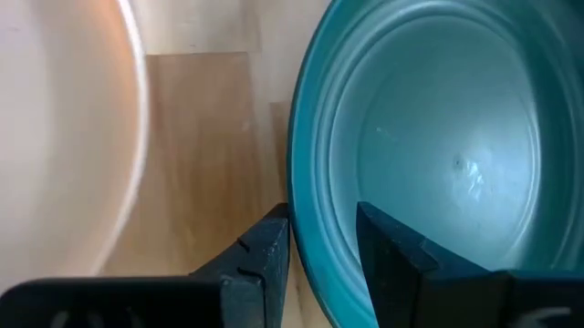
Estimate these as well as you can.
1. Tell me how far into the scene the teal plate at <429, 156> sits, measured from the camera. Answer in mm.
134
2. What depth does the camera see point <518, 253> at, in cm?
15.0
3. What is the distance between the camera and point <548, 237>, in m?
0.151
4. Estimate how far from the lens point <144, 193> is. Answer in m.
0.107
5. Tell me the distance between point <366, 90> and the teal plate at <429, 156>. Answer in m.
0.043
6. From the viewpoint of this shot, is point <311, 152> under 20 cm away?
Yes
